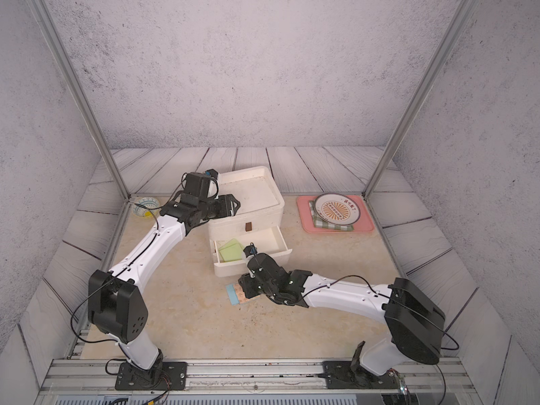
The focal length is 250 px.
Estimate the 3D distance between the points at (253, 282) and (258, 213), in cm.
22.8
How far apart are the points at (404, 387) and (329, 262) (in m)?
0.427
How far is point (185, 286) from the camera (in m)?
0.941
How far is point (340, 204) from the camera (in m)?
1.178
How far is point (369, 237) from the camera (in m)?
1.077
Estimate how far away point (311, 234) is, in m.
1.085
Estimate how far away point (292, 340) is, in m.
0.813
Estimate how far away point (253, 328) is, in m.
0.840
